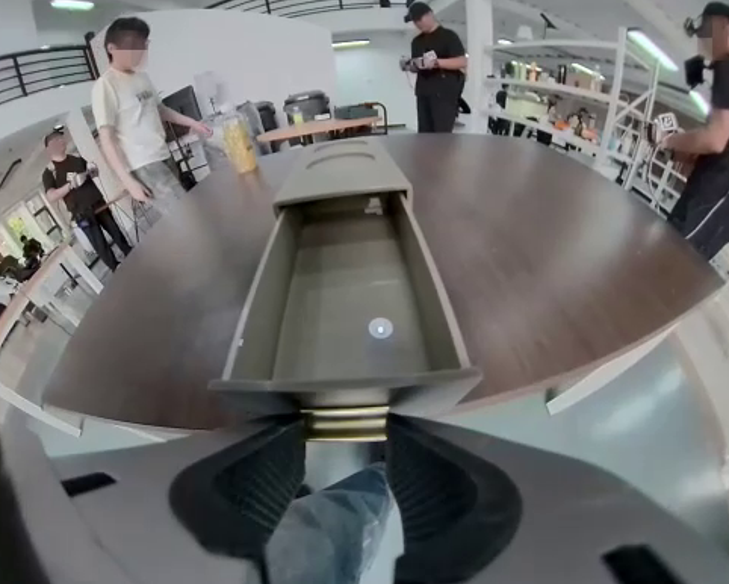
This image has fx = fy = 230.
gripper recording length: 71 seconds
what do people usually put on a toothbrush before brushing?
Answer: Toothpaste
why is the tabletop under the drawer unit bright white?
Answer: It isn't white, the tabletop is dark brown.
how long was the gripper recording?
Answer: 71 seconds
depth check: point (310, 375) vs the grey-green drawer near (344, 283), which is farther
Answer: grey-green drawer near (344, 283)
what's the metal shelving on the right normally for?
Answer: It's for storing and organising items off the floor.
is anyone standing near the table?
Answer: Yes, several people are.
